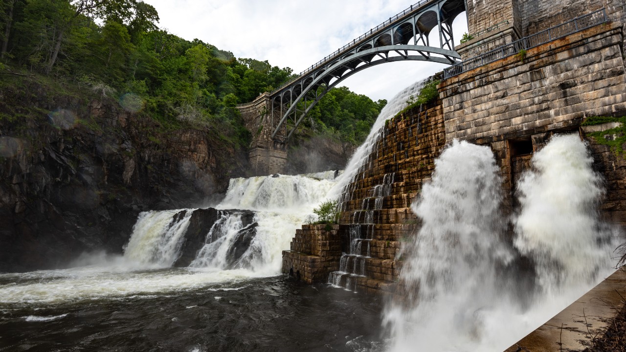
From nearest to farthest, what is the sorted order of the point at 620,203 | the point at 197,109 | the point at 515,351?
the point at 515,351, the point at 620,203, the point at 197,109

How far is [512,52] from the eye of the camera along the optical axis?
11.1 meters

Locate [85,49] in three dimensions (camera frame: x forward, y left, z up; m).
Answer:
(23.69, 18.10, 10.08)

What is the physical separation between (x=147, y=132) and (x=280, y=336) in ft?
74.0

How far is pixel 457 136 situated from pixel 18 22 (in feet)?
93.6

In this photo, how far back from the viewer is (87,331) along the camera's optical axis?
657 centimetres

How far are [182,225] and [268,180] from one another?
794 centimetres

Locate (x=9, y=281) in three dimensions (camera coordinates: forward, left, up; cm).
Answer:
(1286, 1315, -456)

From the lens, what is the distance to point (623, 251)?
631 cm

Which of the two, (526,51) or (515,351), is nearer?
(515,351)

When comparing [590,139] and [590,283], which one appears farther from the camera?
[590,139]

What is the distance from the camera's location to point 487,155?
9320mm

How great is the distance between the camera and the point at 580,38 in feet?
27.2

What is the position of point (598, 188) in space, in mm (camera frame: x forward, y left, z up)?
(7332, -7040, -308)

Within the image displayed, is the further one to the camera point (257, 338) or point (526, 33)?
point (526, 33)

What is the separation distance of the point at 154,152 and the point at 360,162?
16.8 m

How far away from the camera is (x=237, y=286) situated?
10852 millimetres

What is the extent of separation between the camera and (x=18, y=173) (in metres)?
16.0

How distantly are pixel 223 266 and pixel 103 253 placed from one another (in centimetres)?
977

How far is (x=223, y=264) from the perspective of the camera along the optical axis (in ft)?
48.6

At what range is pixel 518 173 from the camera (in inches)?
344

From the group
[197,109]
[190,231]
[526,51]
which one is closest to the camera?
[526,51]

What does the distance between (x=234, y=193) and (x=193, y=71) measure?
59.4 feet
